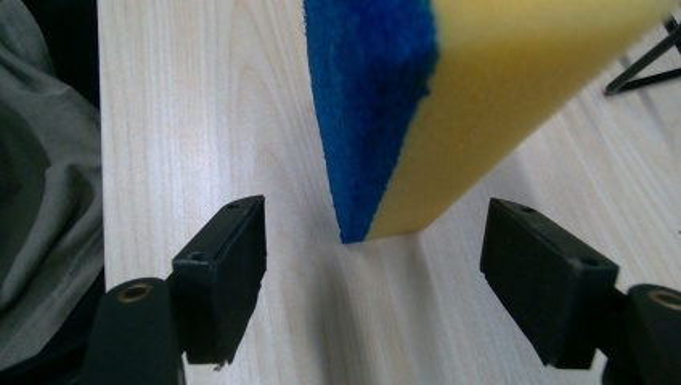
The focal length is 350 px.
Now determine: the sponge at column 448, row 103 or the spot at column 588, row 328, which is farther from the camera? the spot at column 588, row 328
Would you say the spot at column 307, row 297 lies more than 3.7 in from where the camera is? yes
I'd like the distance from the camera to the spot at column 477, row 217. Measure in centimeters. roughly 14.0 cm
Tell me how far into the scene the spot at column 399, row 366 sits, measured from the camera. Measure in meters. roughly 0.125 m
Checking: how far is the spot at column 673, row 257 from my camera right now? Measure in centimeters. roughly 13.5 cm
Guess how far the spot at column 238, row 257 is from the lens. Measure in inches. roughly 2.9 in
